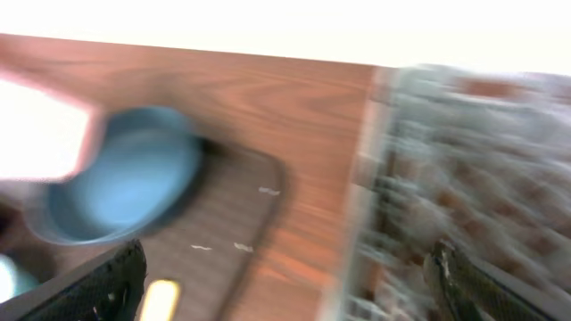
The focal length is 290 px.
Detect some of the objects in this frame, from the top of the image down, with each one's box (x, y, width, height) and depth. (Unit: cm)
- metal wire dish rack: [337, 65, 234, 256]; 31.9 cm
- blue bowl: [27, 106, 176, 139]; 41.6 cm
- dark gray tray: [0, 142, 284, 179]; 33.2 cm
- yellow object: [140, 280, 40, 41]; 30.0 cm

